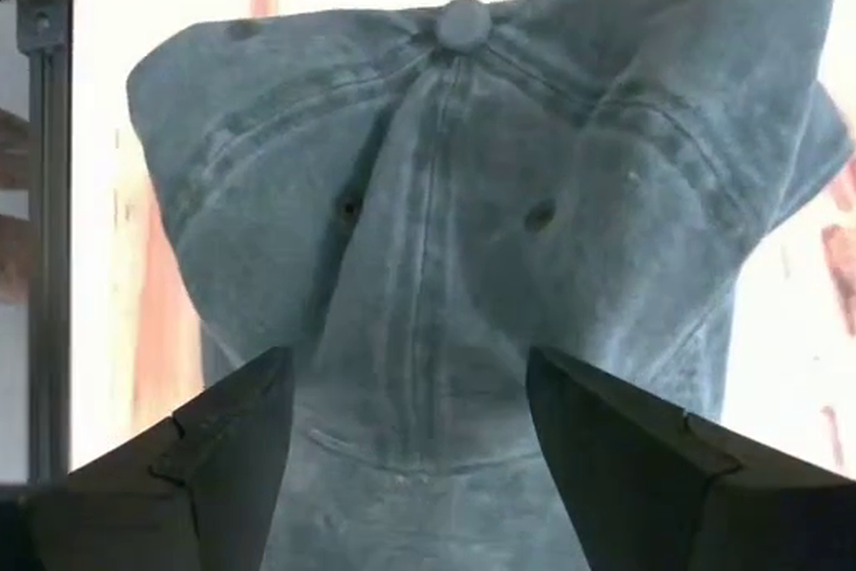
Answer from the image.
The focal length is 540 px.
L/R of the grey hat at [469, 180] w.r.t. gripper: right
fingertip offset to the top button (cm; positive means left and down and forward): (-2, -7, 8)
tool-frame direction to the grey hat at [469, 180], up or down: up
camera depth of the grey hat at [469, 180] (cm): 15
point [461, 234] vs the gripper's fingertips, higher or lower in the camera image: higher
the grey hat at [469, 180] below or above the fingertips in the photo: above
